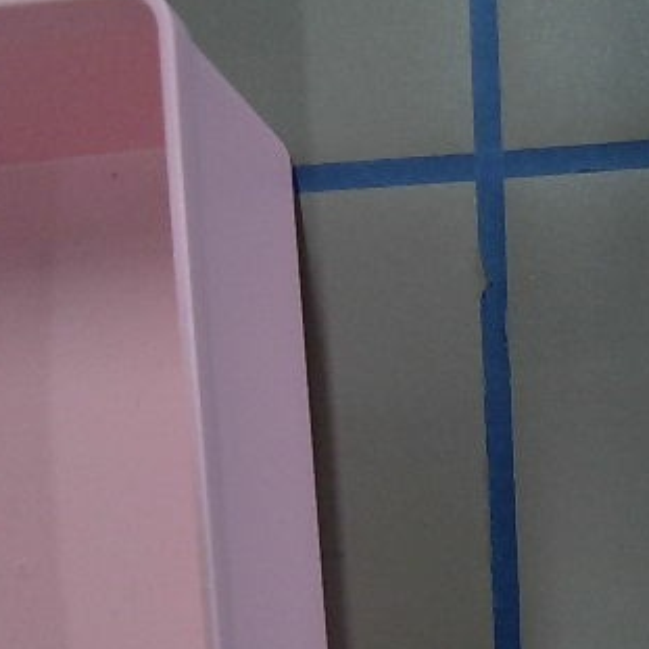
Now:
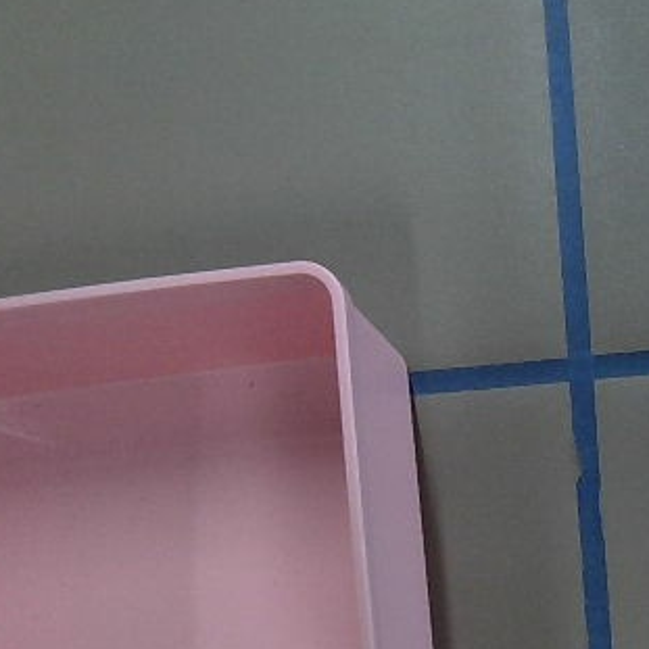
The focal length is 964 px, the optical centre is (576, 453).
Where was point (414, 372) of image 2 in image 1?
[299, 165]
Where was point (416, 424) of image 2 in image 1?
[300, 227]
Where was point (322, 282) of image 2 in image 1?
[149, 6]
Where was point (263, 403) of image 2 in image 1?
[127, 197]
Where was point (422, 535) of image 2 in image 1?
[304, 350]
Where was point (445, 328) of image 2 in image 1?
[335, 115]
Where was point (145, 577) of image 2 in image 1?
out of view
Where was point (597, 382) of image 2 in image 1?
[507, 182]
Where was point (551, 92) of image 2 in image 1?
out of view
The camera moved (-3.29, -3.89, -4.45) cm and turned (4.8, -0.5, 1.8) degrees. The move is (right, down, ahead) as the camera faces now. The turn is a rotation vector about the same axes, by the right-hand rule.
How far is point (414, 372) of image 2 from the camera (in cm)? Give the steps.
Same point in image 1: (299, 165)
Lens distortion: small
Without the rotation = (299, 165) rotated by (-4.8, 0.5, -1.8) degrees = (306, 260)
Parallax in y = 260 - 372 = -112 px
Pixels from centre = 260 - 453 = -193 px
Depth = (focal length * move down - pixels from centre * move ahead) / parallax = (964 * (-3.89) - (-193) * (-4.45)) / (-112) = (-3749.96 - 858.85) / (-112) = -4608.81 / (-112) = 41.2 cm
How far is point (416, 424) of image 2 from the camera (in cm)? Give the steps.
Same point in image 1: (300, 227)
Lens distortion: small
Without the rotation = (300, 227) rotated by (-4.8, 0.5, -1.8) degrees = (308, 320)
Parallax in x = 308 - 416 = -108 px
Pixels from centre = 308 - 576 = -268 px
Depth = (focal length * move right - pixels from centre * move ahead) / parallax = (964 * (-3.29) - (-268) * (-4.45)) / (-108) = (-3171.56 - 1192.6) / (-108) = -4364.16 / (-108) = 40.4 cm
